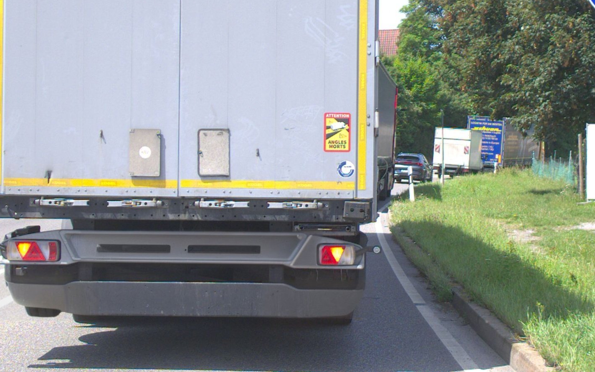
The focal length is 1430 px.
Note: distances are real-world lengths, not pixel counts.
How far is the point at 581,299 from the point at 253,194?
3.72 metres

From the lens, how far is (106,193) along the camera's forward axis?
9201 mm

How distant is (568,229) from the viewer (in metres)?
27.5

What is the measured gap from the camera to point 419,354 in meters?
10.6

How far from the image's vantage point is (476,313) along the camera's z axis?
12.5 m

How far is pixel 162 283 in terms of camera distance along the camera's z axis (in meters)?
10.2

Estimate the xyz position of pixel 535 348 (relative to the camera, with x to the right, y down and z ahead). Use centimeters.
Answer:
(161, 110, 974)

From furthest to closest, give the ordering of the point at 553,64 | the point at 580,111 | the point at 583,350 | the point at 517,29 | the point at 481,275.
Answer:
the point at 517,29 > the point at 580,111 > the point at 553,64 > the point at 481,275 > the point at 583,350

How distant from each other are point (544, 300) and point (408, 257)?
8157mm

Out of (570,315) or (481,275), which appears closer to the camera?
(570,315)

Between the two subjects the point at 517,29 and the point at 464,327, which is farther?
the point at 517,29

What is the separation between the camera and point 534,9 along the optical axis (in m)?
38.4

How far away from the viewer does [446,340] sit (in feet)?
37.1

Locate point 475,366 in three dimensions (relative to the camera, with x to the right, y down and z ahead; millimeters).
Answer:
(1231, 1244, 9957)

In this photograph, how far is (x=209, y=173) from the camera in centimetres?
939

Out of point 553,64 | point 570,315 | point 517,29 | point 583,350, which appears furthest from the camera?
point 517,29

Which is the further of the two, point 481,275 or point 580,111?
point 580,111

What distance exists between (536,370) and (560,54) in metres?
27.7

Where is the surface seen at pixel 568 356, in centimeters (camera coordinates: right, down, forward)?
(167, 104, 886)

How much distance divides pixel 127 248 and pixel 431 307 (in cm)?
498

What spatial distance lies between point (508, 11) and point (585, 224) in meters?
17.6

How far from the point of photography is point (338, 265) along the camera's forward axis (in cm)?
928

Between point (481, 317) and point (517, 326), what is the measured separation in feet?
4.23
